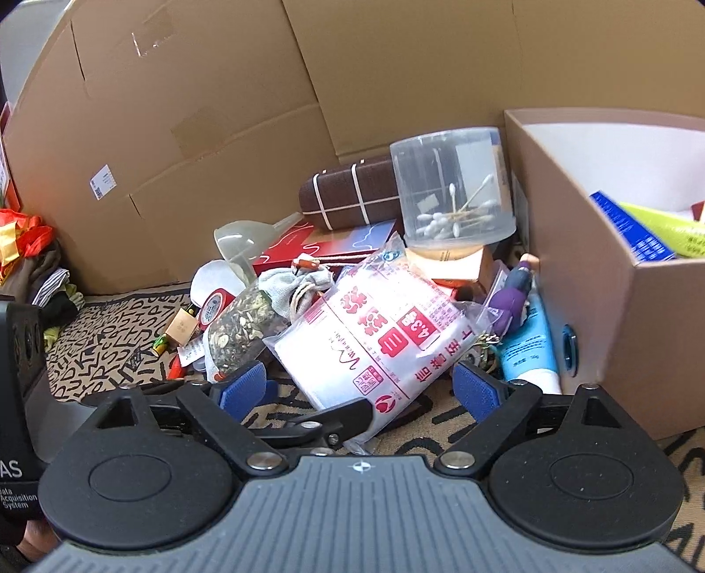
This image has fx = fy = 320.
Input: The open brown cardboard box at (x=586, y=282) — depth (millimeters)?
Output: 108
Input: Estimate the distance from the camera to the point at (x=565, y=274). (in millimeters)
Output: 139
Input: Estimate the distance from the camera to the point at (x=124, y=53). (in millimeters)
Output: 270
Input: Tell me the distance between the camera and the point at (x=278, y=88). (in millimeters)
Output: 298
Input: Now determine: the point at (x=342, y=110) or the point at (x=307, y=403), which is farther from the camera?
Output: point at (x=342, y=110)
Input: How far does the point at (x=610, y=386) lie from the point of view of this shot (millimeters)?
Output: 92
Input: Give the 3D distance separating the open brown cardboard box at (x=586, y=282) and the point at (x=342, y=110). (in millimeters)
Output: 283
